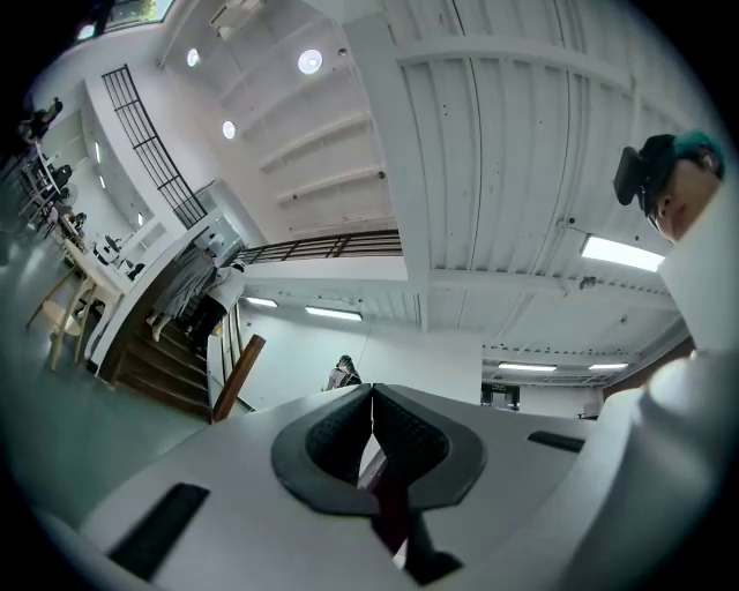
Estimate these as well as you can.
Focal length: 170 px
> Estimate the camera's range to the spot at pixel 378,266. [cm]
Roughly 229.0 cm
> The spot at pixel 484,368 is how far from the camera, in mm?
Roughly 3353 mm
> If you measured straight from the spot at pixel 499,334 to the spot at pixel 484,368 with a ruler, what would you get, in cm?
Roughly 122.8 cm
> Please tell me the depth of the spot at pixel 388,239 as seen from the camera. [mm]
Roughly 2894 mm
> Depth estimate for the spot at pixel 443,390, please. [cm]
Roughly 228.7 cm
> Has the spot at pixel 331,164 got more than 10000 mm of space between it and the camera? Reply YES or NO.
NO
